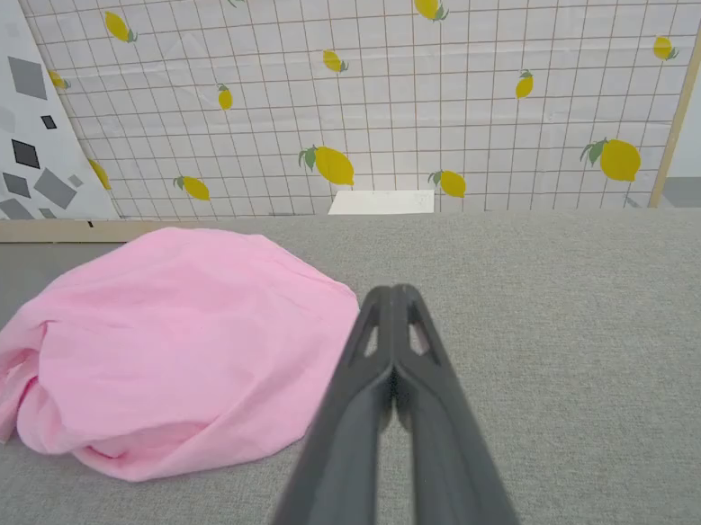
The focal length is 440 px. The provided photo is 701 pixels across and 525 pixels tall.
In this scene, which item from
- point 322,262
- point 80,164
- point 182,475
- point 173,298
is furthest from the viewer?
point 80,164

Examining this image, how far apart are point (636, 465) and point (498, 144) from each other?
76.5 cm

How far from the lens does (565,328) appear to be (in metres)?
0.294

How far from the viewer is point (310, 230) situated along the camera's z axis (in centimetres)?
46.2

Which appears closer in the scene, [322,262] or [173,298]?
[173,298]

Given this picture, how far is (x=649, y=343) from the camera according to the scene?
27.3 centimetres

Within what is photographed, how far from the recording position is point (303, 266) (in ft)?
1.071

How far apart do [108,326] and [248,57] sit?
73.6 cm

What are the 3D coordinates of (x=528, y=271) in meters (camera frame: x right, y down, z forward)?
(0.144, 0.007, 0.350)

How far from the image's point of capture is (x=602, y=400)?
0.246m

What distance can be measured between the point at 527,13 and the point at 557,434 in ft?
2.475

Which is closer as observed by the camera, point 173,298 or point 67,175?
point 173,298

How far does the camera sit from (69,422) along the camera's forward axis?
0.241 metres

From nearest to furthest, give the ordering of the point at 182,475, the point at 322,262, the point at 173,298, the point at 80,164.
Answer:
the point at 182,475
the point at 173,298
the point at 322,262
the point at 80,164

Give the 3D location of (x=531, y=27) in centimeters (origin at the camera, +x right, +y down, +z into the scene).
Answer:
(31.4, -41.1, 75.0)

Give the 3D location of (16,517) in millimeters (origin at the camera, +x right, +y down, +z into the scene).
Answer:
(-188, 144, 247)

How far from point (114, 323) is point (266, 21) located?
72.8cm

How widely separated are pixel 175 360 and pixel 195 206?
0.899 meters

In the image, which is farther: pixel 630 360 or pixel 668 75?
pixel 668 75

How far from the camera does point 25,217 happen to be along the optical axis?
3.966 ft

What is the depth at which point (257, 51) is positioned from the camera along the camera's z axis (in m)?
0.852

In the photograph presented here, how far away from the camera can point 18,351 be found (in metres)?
0.276

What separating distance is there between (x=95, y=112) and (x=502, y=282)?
99.0cm
